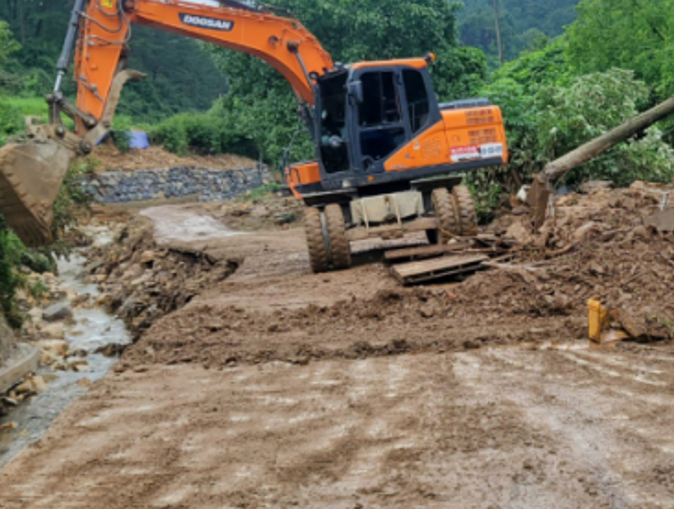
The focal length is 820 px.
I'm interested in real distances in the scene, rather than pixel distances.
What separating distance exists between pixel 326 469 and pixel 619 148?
14277 millimetres

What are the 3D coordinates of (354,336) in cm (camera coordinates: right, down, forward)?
(18, 80, 814)

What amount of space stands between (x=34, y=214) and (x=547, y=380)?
535 centimetres

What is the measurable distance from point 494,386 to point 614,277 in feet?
10.8

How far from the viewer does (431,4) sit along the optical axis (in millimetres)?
22850

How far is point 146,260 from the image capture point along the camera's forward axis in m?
18.6

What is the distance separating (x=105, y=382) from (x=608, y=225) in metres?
6.75

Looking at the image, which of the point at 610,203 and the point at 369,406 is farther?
the point at 610,203

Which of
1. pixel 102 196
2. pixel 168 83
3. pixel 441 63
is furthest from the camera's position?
pixel 168 83

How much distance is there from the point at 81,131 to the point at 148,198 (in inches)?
1038

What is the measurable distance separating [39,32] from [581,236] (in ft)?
151

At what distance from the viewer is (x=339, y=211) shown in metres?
11.8

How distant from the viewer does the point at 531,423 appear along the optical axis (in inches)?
200

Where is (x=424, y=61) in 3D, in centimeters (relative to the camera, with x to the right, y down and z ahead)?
(131, -289, 1203)

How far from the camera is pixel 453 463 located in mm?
4537

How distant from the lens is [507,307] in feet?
27.8

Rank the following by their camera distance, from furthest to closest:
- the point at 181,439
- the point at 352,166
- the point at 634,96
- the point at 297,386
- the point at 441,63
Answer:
the point at 441,63 → the point at 634,96 → the point at 352,166 → the point at 297,386 → the point at 181,439

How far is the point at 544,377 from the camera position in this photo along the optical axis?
6.15 m

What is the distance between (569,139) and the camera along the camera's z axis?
1708 cm

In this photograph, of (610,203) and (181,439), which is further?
(610,203)

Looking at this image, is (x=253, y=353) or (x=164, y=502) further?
(x=253, y=353)

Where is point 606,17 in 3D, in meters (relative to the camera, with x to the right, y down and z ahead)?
(9.26, -8.13, 26.96)

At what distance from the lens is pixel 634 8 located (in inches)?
1046
